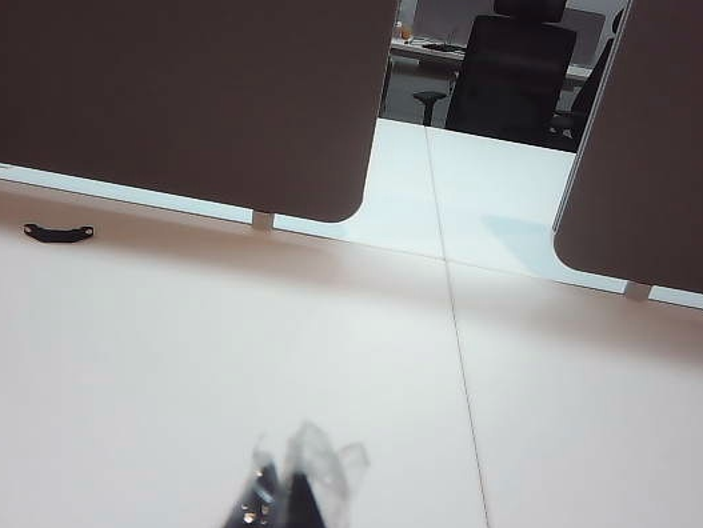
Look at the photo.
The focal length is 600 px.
Which lies at the greater depth: pixel (260,130) or pixel (460,39)? Answer: pixel (460,39)
Is pixel (271,455) at a shallower depth than pixel (271,90)? Reply YES or NO. Answer: YES
Between pixel (86,114) and pixel (30,486), what's closest to the camera? Answer: pixel (30,486)
How far is pixel (460,39) from pixel (572,360) in cm? Answer: 366.8 centimeters
From this vantage point, how far off is pixel (572,360) in cm? Answer: 49.6 centimeters
